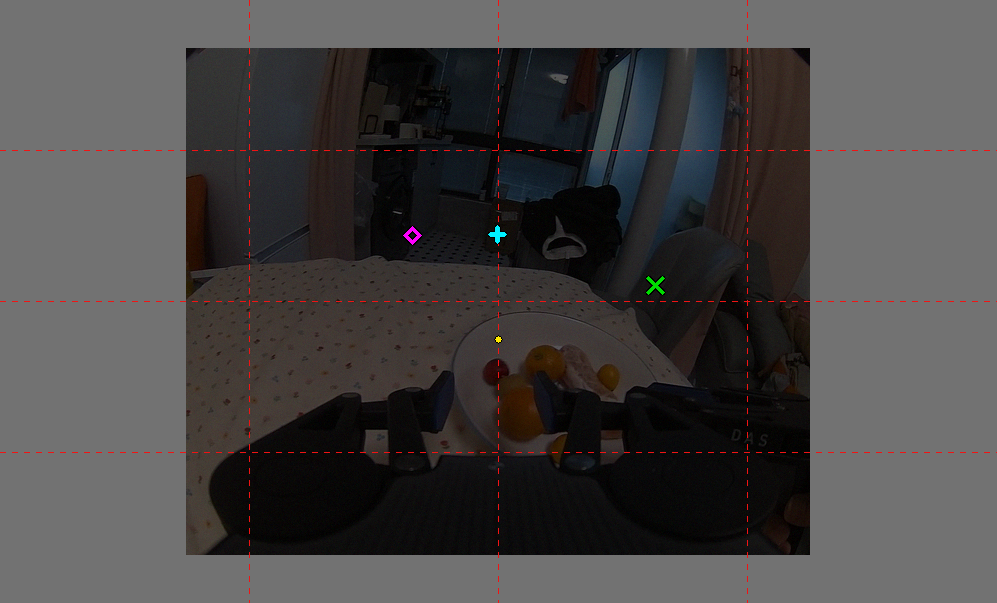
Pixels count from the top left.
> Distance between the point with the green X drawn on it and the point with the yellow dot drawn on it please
~104.1 centimeters
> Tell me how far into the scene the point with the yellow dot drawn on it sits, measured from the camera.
~29.8 centimeters
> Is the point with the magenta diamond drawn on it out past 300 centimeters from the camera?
no
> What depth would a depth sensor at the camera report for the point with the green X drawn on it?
~108.7 centimeters
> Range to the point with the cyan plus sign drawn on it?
~242.4 centimeters
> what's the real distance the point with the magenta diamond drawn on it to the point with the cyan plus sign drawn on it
~71.7 centimeters
